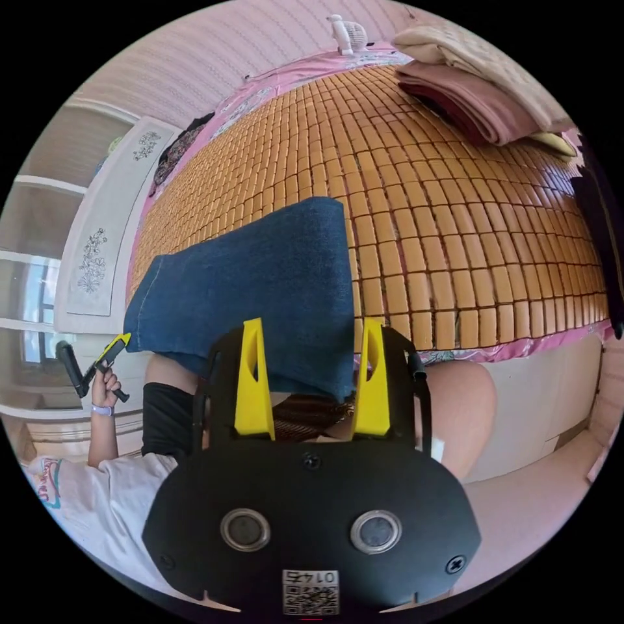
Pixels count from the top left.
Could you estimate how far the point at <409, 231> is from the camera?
15.3 cm
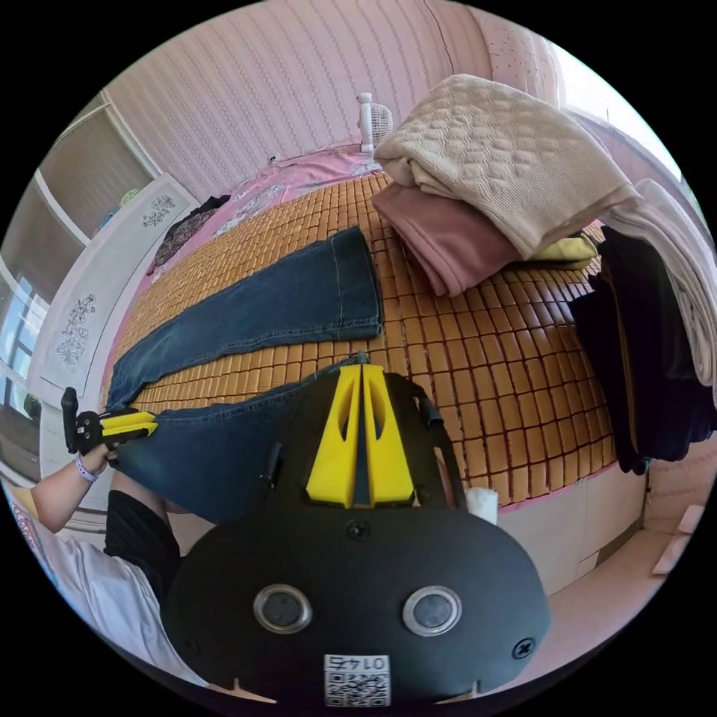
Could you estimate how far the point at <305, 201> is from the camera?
46.7 cm
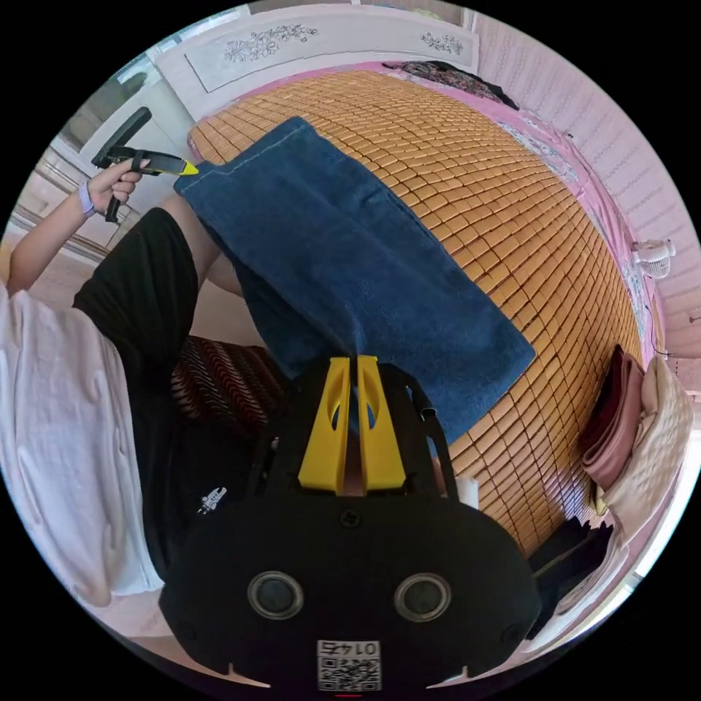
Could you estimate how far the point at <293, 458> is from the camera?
6.4 cm
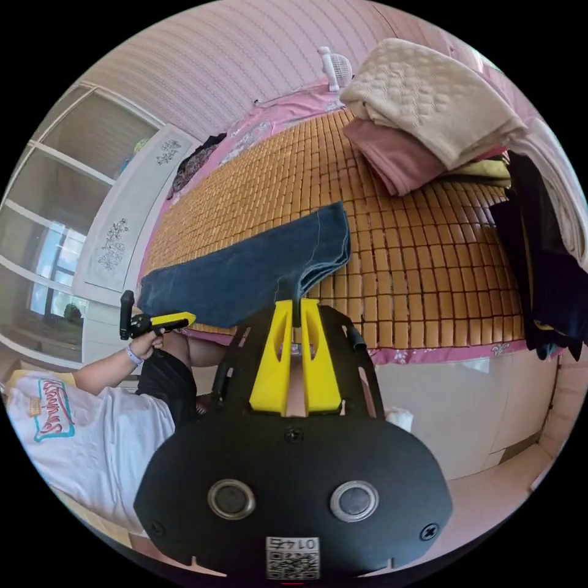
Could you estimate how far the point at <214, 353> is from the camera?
63.4 cm
